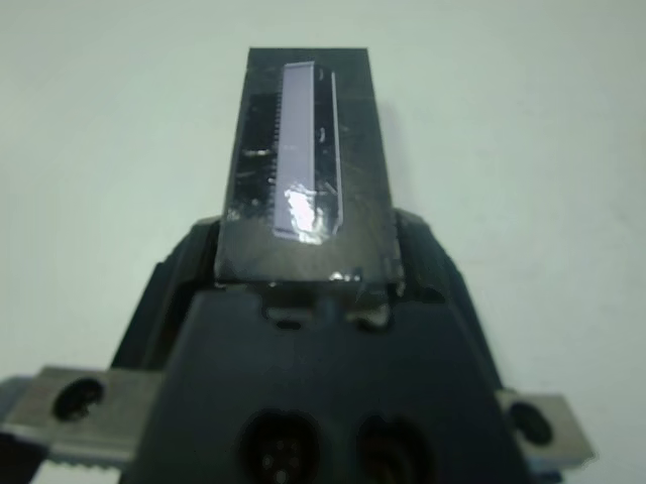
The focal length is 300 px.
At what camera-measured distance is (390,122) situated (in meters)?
0.155

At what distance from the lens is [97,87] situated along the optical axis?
0.188m

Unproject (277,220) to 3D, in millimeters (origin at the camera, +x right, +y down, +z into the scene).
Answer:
(-8, -7, 87)

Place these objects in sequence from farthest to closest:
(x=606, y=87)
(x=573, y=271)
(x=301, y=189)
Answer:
(x=606, y=87) → (x=573, y=271) → (x=301, y=189)

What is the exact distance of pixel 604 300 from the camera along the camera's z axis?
0.107 m

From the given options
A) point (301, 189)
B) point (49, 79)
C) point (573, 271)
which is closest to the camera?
point (301, 189)

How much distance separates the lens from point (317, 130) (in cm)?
10.3

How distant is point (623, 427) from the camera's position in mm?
89

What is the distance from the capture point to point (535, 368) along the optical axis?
0.323 ft

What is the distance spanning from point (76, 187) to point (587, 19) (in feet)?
1.072

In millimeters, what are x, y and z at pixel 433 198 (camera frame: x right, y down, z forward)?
(57, -20, 131)

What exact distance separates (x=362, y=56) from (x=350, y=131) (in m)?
0.043

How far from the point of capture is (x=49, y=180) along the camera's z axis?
15.3 cm

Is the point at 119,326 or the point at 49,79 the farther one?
the point at 49,79

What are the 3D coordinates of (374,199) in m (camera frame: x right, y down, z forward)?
(0.021, -0.014, 0.089)

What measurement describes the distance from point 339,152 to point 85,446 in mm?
93

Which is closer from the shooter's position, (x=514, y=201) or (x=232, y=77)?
(x=514, y=201)

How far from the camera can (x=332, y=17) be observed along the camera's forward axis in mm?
202

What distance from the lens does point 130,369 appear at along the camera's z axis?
2.34 inches

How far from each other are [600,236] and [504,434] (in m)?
0.123

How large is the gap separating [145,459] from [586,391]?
0.419ft

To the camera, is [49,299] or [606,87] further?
[606,87]

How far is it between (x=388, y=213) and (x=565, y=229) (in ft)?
0.291
